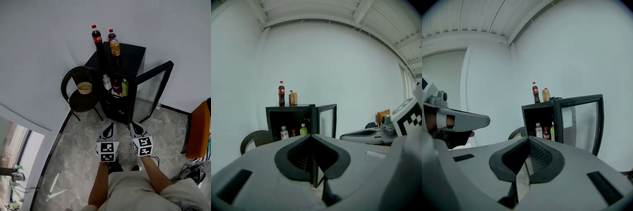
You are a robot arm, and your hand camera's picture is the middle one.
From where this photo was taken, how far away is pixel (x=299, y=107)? 0.405 m
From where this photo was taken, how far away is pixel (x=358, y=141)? 0.107 m
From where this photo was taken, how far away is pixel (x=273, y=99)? 0.742 m
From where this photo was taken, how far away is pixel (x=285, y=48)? 0.706 m
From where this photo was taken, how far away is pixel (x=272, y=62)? 0.701 m
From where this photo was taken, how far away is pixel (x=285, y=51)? 0.709 m
